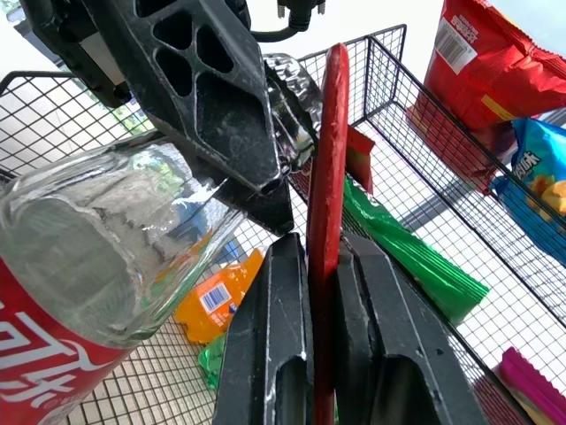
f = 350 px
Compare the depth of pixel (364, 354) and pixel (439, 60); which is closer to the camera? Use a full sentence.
Between pixel (439, 60) and pixel (364, 354), the nearer to the camera turns out to be pixel (364, 354).
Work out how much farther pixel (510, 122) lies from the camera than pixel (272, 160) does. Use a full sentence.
The difference in camera distance, pixel (510, 122) minus pixel (272, 160), is 10.6 inches.
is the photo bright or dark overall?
it's bright, with the background looking close to washed out in places.
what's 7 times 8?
56
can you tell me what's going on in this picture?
a black gripper is holding a thin red object upright next to a clear bottle with a red label, with wire baskets of colorful snack packets behind.
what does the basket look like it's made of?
black metal wire
